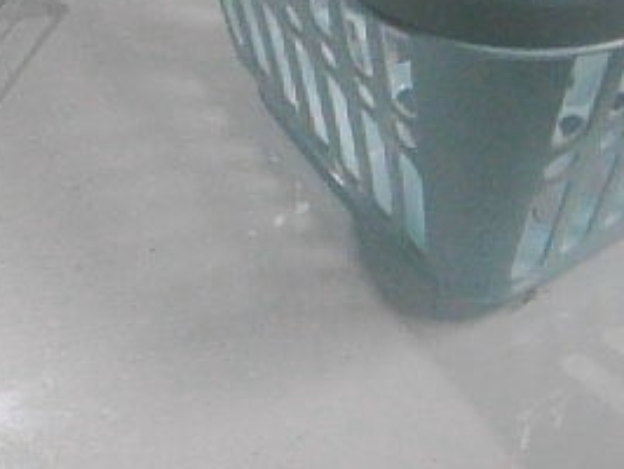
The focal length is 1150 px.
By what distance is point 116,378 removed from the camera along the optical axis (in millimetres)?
393

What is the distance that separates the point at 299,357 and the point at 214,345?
30mm

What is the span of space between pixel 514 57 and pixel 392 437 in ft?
0.554

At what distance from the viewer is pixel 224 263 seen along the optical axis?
418mm

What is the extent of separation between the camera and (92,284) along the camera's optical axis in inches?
16.37

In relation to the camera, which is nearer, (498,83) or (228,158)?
(498,83)

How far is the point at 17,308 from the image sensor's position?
41.2 cm

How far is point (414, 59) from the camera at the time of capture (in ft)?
0.939

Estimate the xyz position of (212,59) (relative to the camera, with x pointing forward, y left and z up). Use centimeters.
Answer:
(47.4, 4.0, 7.0)

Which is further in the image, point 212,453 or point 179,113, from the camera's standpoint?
point 179,113

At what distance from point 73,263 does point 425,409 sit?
0.138 meters

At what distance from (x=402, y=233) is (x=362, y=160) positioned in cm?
3.2

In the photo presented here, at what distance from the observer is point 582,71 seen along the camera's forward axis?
302mm

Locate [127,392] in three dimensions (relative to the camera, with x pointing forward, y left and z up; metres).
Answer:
(0.390, 0.062, -0.053)

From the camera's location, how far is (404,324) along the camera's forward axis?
1.310 feet

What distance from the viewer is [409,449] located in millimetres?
373

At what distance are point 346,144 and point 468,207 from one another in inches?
2.79

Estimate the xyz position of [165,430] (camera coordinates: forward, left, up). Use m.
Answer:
(0.382, 0.048, -0.065)

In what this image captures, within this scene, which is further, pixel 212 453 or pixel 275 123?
pixel 275 123

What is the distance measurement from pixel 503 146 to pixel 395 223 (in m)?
0.097

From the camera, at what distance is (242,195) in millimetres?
435

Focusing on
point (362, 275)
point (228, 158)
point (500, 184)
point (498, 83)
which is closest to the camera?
point (498, 83)

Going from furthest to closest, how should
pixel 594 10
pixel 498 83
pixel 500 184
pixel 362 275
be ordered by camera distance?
pixel 362 275
pixel 500 184
pixel 498 83
pixel 594 10
